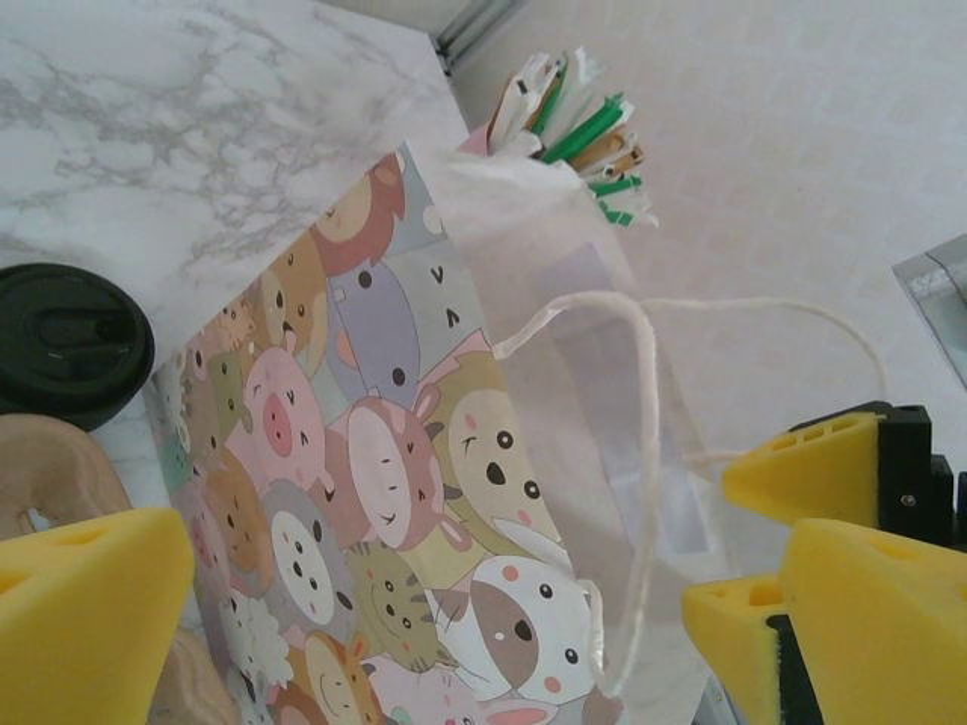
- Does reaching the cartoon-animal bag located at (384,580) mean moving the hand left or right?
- Left.
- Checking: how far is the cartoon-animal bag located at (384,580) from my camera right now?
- 21.7 cm.
